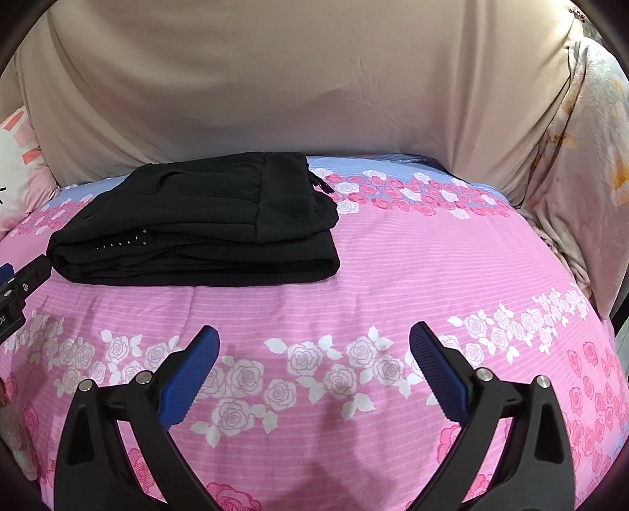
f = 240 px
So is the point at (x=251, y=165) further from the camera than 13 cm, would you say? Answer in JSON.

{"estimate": true}

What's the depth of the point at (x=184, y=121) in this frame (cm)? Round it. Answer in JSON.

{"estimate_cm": 33}

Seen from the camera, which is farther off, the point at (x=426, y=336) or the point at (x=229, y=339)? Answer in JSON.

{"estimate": "point at (x=229, y=339)"}

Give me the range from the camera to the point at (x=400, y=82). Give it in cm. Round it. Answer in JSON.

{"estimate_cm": 31}

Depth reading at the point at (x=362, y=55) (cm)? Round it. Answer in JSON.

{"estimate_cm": 27}

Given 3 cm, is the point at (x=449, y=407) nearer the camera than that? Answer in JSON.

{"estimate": false}

